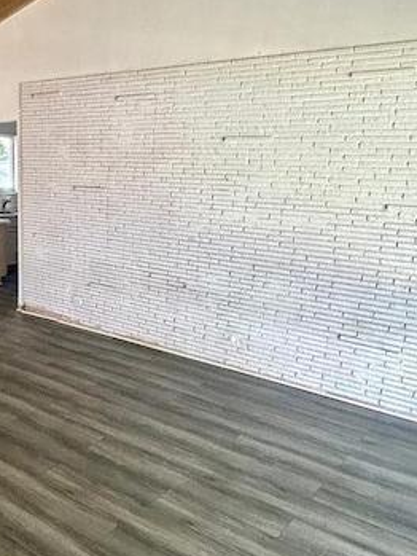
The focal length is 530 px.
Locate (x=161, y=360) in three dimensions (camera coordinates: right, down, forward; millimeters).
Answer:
(-482, 753, 4911)

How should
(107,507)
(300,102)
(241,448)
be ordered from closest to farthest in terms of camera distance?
(107,507) < (241,448) < (300,102)

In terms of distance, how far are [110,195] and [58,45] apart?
1.68 m

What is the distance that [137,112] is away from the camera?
16.2 ft

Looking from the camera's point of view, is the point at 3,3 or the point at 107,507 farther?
the point at 3,3

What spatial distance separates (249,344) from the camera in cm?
474

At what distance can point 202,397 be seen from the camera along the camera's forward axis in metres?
4.22

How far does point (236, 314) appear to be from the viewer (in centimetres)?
476

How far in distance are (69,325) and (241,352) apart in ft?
6.63

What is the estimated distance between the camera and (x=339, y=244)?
4.25m

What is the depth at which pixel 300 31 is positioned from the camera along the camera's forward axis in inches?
164

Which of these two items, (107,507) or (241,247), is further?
(241,247)

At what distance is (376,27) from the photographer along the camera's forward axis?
392 centimetres

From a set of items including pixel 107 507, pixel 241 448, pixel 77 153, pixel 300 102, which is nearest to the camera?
pixel 107 507

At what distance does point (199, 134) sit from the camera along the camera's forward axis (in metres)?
4.68

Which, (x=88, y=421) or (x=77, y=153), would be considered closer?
(x=88, y=421)

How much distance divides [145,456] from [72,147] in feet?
11.0

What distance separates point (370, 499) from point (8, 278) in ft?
20.2

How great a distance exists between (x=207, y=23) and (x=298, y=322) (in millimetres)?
2613

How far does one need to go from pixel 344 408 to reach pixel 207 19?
10.9 feet

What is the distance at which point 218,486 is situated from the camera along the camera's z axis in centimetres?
310

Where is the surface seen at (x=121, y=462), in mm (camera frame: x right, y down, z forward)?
(-556, 1113, 3201)

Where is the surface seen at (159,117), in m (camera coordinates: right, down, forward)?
(-0.49, -1.49, 4.83)
